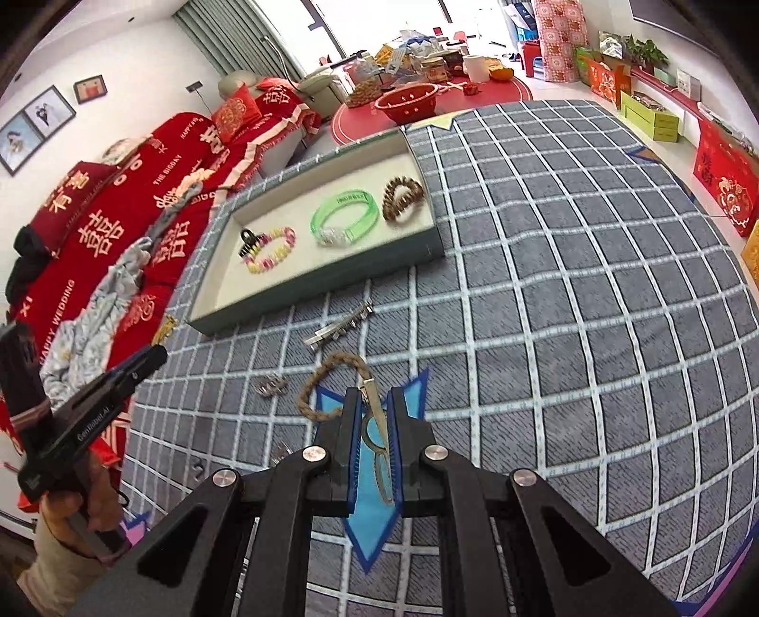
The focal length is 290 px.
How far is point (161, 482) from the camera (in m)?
0.242
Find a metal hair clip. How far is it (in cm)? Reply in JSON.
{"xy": [330, 332], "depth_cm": 23.0}
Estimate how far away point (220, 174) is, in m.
1.153
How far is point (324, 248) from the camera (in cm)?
29.1
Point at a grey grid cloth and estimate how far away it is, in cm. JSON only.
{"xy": [583, 322], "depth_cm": 15.5}
